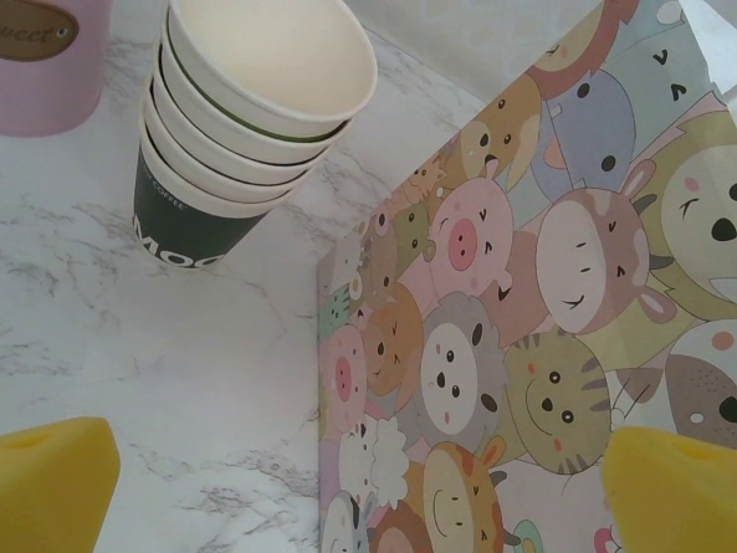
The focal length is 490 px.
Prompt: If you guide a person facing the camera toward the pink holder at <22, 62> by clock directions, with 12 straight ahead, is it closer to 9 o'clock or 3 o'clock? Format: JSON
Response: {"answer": "3 o'clock"}

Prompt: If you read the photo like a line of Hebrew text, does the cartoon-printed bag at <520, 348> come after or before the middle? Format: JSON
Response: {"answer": "before"}

